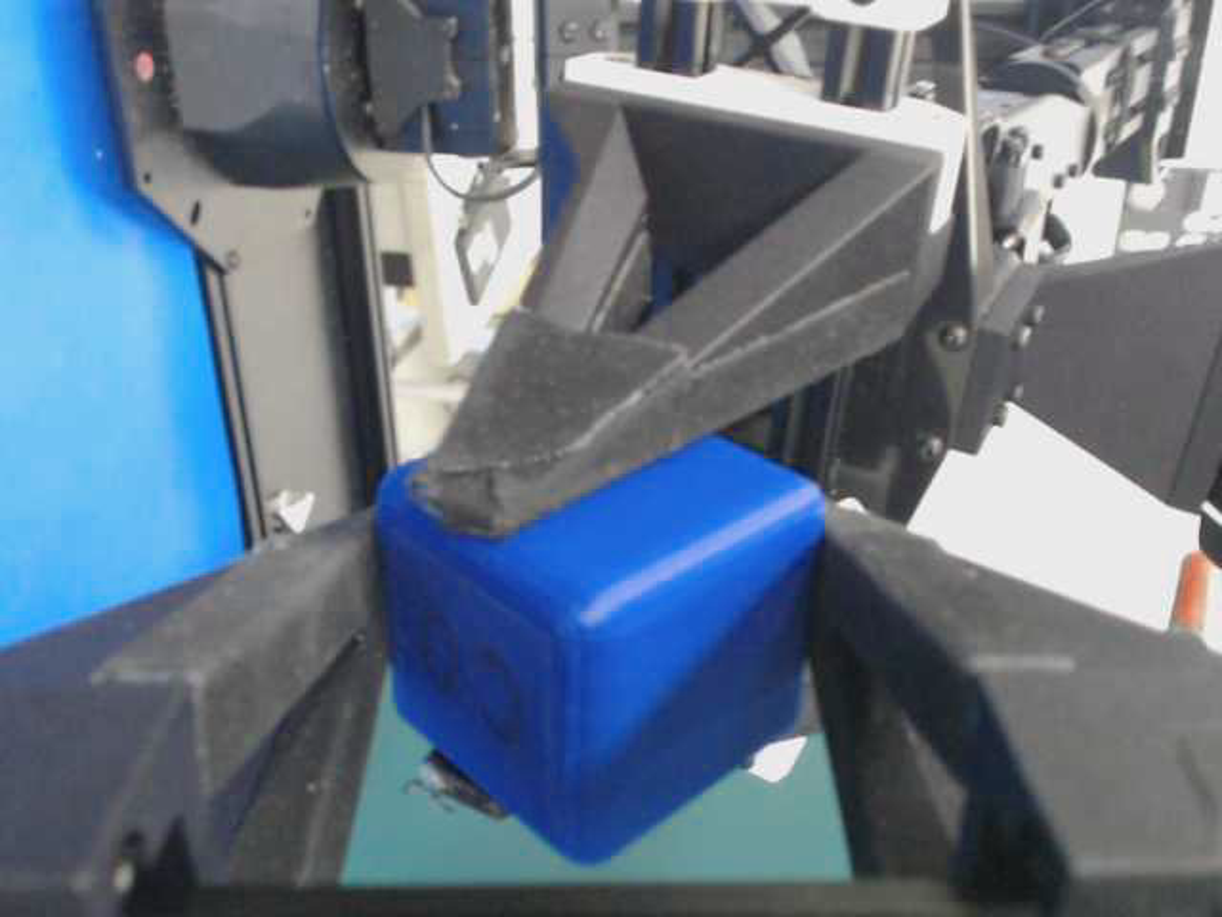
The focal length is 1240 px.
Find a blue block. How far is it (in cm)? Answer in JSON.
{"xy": [596, 660], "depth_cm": 12.0}
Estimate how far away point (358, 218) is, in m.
0.725
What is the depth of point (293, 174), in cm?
56.1
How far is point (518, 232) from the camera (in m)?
1.130
